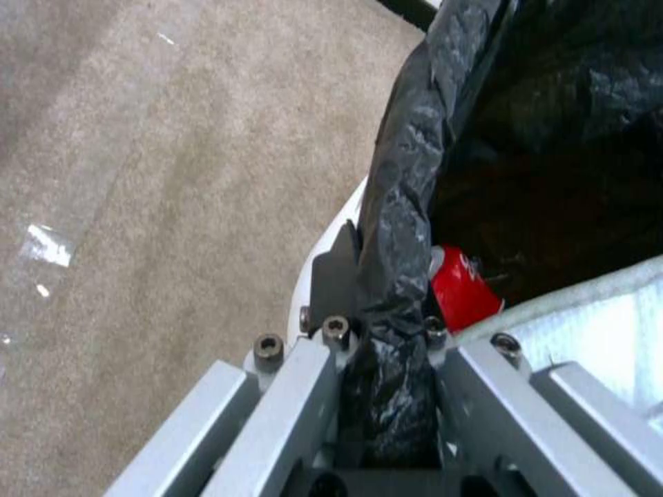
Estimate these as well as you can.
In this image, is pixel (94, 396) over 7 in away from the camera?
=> Yes
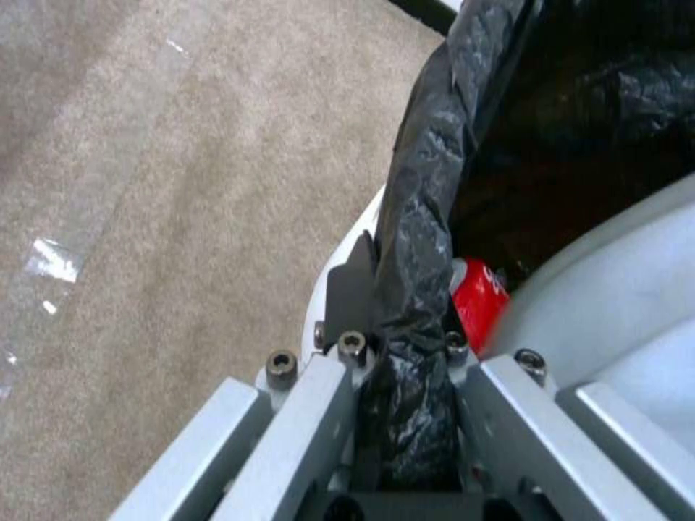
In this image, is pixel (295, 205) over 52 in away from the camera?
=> No
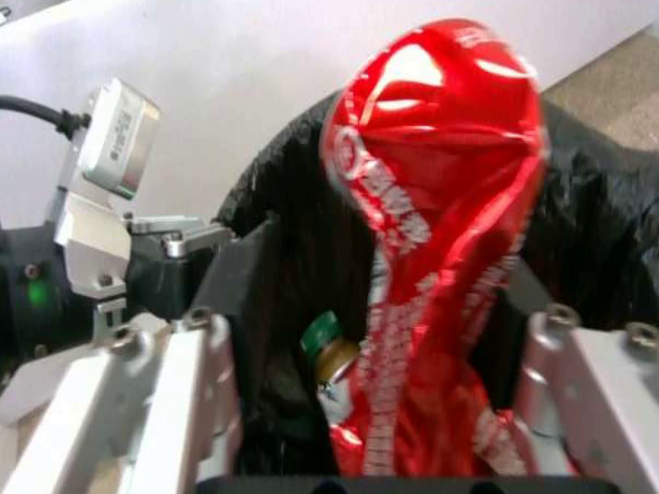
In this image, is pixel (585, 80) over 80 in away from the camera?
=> No
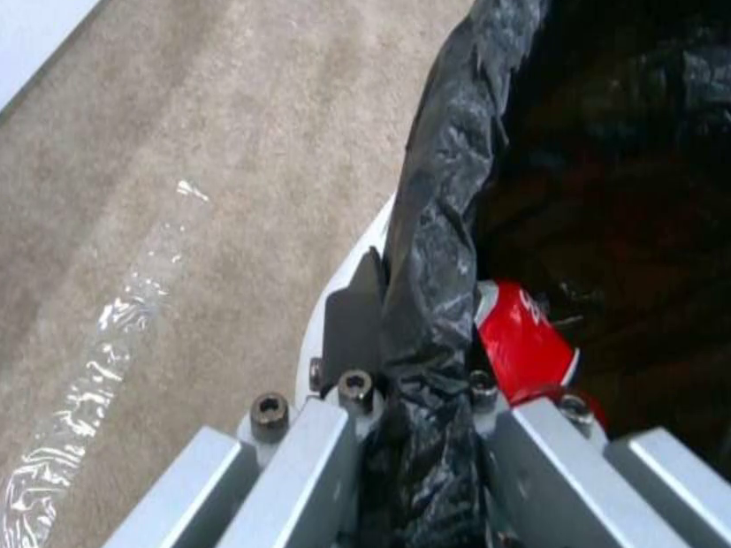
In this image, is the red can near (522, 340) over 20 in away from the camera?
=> No
